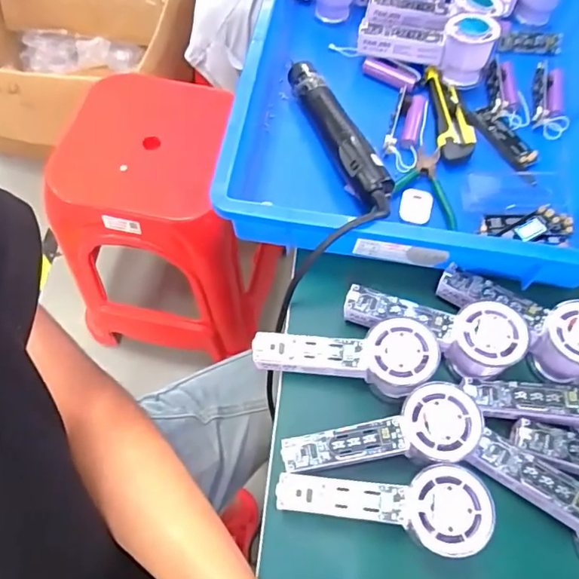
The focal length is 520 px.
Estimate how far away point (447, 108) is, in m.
0.556
